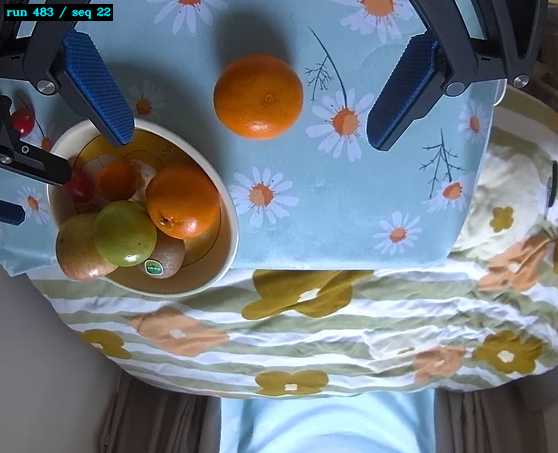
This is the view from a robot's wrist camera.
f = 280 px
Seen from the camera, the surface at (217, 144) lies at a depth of 8 inches.
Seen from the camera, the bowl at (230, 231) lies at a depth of 9 inches.
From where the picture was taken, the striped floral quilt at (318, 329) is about 27 inches away.
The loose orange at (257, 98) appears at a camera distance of 6 inches.
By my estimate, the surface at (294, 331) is 27 inches from the camera.
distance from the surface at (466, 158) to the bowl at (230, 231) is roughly 9 inches
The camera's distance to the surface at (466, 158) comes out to 8 inches.
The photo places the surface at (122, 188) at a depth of 8 inches.
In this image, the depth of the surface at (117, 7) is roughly 5 inches.
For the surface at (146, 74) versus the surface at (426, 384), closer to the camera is the surface at (146, 74).
